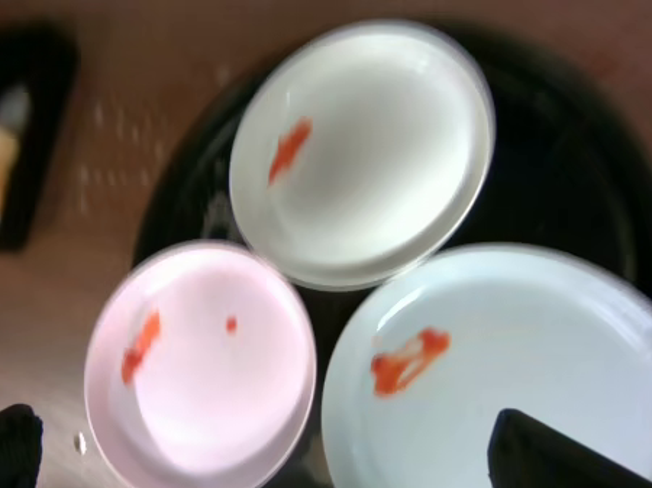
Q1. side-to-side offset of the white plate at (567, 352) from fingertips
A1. 16 cm to the right.

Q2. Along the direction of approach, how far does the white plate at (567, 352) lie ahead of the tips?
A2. Something like 13 cm.

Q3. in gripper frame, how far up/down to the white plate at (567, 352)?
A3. It's 8 cm down.

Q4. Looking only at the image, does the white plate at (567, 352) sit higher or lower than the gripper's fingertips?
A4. In the image, the white plate at (567, 352) appears higher than the gripper's fingertips.

